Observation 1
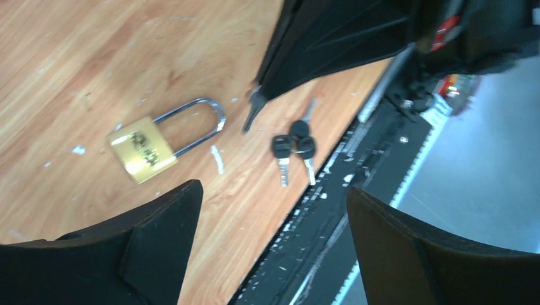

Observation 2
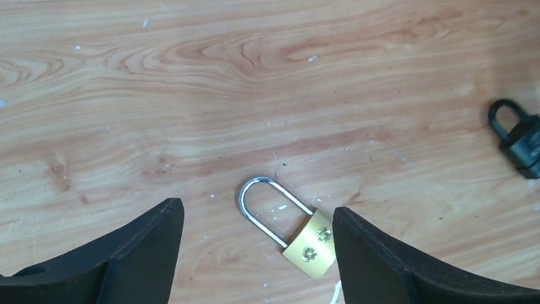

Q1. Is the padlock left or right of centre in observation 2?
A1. right

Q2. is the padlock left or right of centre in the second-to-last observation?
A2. left

